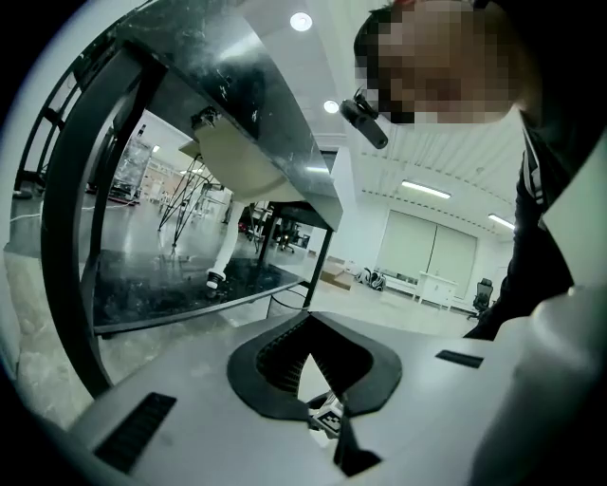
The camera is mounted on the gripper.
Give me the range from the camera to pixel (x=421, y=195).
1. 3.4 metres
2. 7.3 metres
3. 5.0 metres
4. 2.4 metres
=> 1
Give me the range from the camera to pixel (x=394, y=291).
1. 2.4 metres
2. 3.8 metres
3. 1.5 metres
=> 2
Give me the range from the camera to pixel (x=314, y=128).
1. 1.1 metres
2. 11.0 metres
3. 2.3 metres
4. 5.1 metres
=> 4
